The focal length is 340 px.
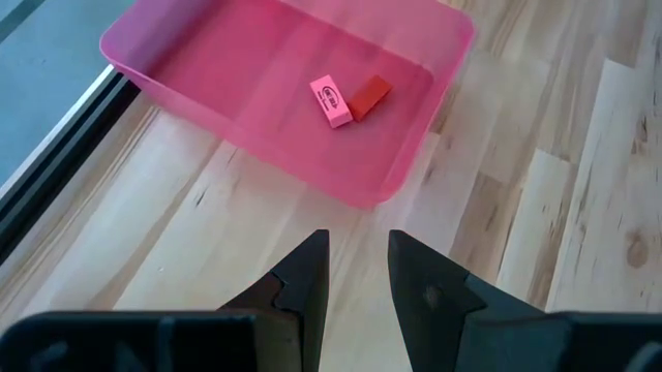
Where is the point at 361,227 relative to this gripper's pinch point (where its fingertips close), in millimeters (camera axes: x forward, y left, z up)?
(178, -14, -14)

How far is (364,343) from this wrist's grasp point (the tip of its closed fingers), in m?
0.180

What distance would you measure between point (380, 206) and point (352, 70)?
144mm

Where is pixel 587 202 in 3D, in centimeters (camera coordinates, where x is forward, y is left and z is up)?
(30.7, -23.5, -1.2)

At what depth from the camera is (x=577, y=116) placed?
33.7 cm

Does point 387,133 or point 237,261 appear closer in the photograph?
point 237,261

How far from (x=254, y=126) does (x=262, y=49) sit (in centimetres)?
8.9

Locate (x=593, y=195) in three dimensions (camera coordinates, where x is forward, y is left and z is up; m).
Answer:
(0.309, -0.242, -0.006)

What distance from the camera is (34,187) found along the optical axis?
0.887 ft

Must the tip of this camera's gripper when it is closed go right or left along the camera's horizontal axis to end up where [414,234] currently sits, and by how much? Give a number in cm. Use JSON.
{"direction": "right", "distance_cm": 6.0}

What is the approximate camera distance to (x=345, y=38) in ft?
1.153

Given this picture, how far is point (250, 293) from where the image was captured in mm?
66

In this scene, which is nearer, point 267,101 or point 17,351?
point 17,351

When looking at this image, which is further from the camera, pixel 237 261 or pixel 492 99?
pixel 492 99

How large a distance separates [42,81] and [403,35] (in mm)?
1637

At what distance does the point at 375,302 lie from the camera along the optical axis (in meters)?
0.269

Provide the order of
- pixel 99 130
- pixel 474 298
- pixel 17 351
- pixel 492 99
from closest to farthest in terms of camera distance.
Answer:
pixel 17 351 < pixel 474 298 < pixel 99 130 < pixel 492 99

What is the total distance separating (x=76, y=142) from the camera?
28.1cm

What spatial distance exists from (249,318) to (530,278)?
30.8 centimetres

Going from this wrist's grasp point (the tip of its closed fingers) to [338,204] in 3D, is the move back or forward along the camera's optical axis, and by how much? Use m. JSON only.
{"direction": "forward", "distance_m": 0.183}

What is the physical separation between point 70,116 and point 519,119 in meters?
0.431

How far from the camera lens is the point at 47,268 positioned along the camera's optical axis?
10.31 inches

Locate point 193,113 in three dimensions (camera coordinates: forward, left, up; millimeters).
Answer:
(271, 113, 62)

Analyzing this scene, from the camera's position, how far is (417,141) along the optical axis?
305mm

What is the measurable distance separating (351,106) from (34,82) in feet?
5.374

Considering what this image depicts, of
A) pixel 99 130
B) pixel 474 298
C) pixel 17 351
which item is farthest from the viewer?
pixel 99 130

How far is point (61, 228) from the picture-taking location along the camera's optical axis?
0.893 feet
